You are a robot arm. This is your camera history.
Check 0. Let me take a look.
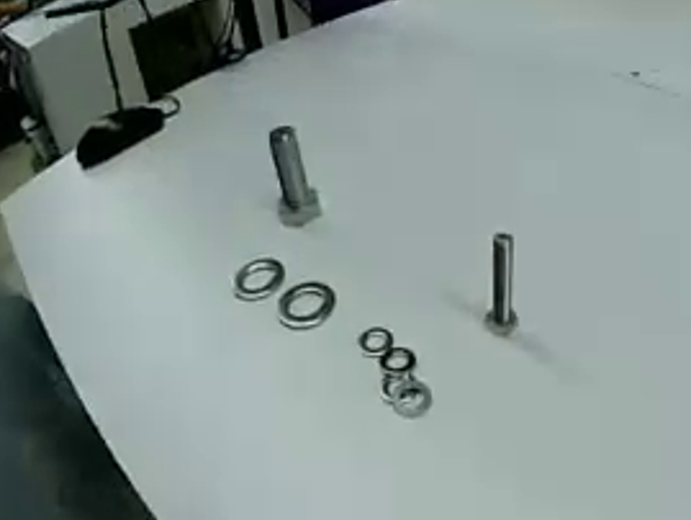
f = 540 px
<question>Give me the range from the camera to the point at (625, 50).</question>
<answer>56.4 centimetres</answer>
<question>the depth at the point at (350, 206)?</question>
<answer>39.0 centimetres</answer>
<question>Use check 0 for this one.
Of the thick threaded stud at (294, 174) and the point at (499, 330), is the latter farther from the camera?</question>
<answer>nope</answer>
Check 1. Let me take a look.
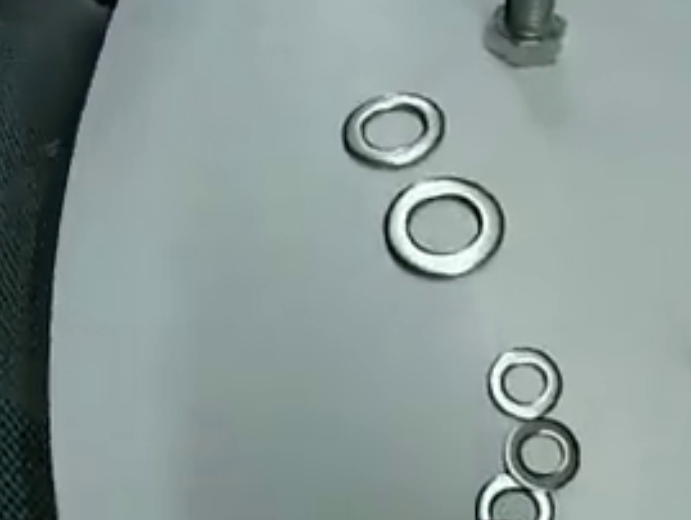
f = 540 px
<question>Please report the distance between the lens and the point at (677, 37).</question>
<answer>19.5 centimetres</answer>
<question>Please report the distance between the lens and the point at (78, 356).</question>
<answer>16.9 centimetres</answer>
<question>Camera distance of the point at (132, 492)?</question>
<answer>14.1 centimetres</answer>
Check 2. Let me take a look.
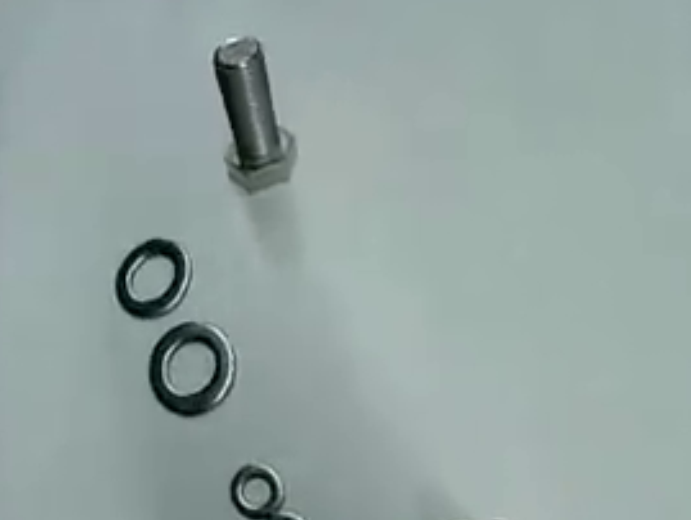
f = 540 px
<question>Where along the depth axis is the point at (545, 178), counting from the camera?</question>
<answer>23.1 centimetres</answer>
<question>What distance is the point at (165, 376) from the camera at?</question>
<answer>20.0 centimetres</answer>
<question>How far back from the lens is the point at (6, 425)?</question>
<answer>19.7 centimetres</answer>
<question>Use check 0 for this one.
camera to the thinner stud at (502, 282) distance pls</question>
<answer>25.5 centimetres</answer>
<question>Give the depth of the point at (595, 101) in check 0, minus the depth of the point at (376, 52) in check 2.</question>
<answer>17.9 centimetres</answer>
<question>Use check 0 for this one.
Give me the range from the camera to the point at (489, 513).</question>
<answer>20.2 centimetres</answer>
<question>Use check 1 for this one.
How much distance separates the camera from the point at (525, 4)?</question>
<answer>17.8 centimetres</answer>
